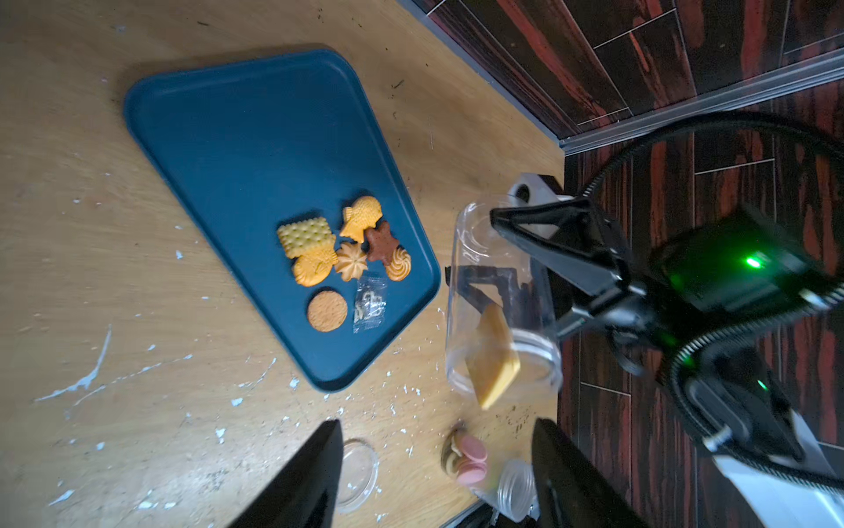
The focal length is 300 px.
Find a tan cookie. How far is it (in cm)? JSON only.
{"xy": [326, 309], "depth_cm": 32.3}
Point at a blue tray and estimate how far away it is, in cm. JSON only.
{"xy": [262, 141], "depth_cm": 28.8}
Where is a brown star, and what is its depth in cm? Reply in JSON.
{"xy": [379, 237], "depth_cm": 35.9}
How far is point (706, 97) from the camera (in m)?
0.60
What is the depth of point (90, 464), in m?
0.21
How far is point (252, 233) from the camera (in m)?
0.28
